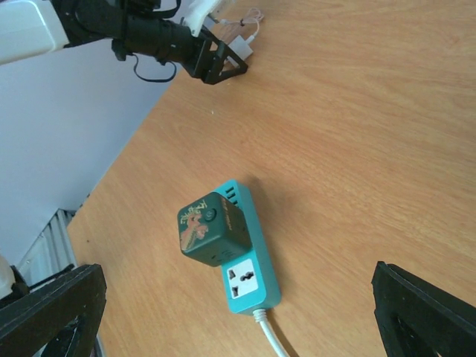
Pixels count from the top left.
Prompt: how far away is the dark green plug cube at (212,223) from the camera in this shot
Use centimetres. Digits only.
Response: 29.1

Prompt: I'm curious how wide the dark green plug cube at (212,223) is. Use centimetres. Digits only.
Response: 7.8

